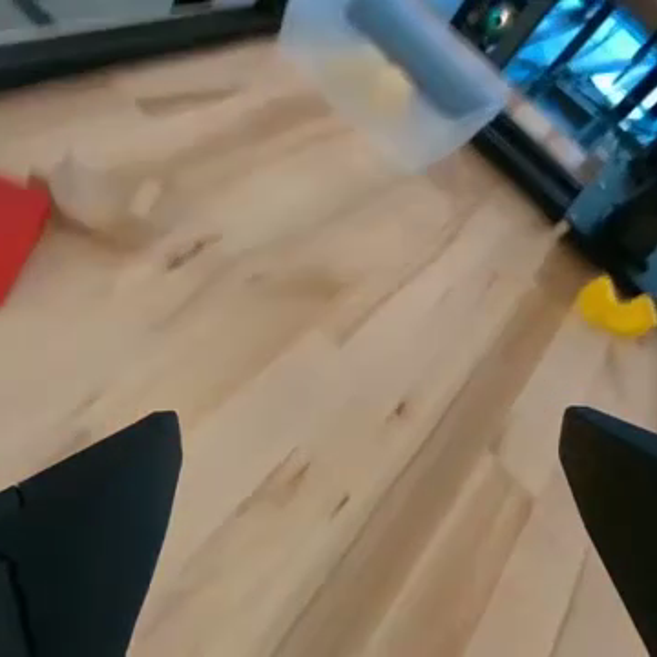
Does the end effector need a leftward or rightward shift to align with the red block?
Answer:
Left
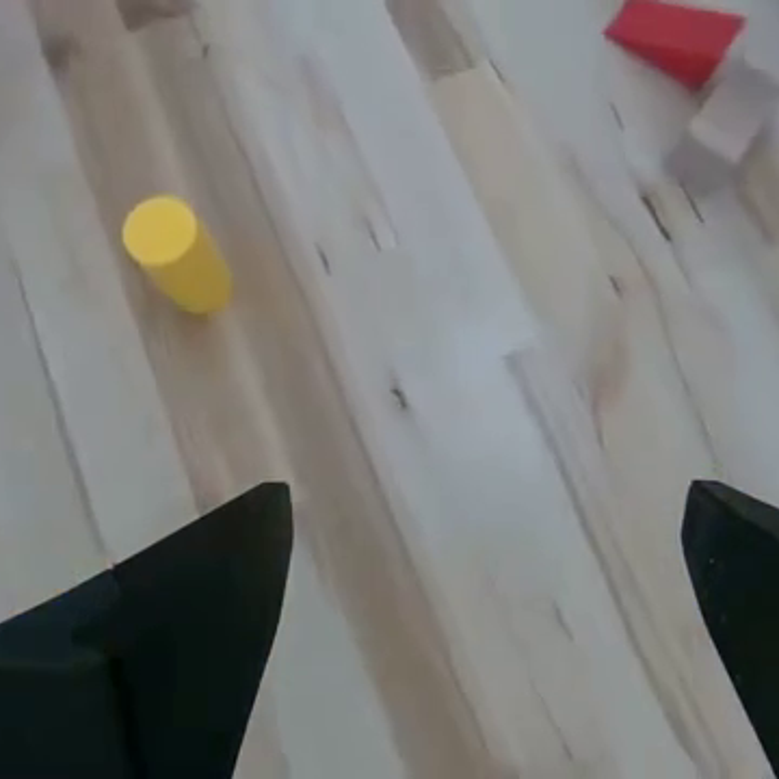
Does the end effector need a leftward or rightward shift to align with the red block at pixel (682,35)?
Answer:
Right
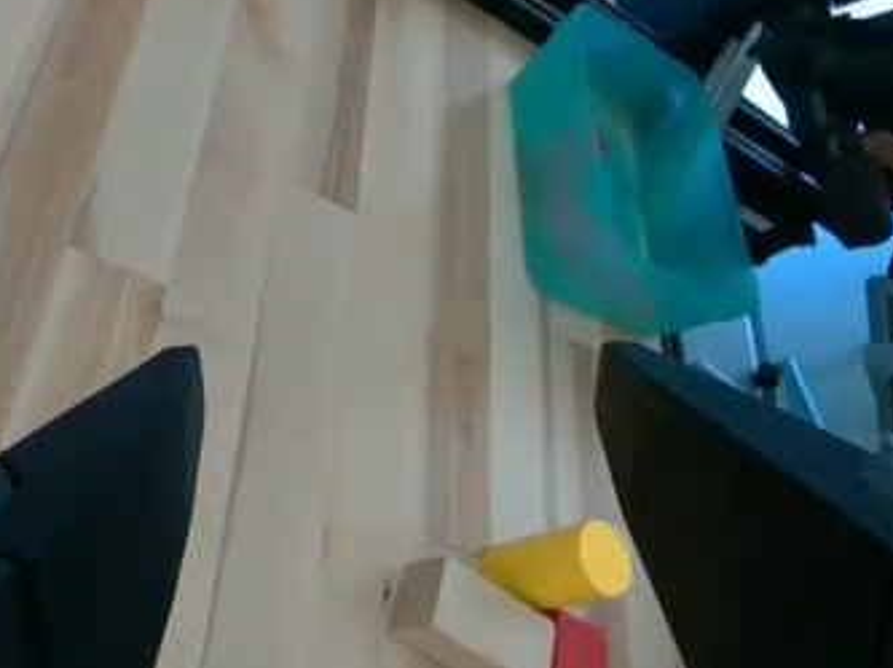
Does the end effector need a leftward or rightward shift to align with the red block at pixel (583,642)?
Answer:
Right
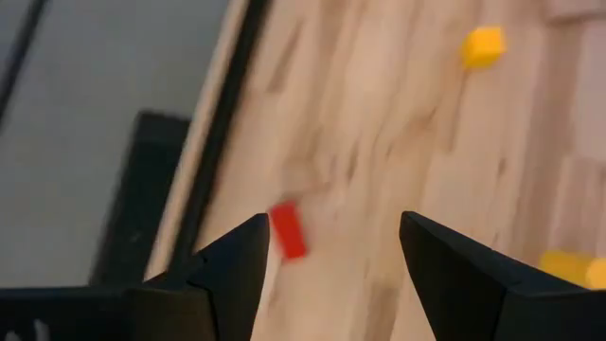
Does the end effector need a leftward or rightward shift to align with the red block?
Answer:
Left
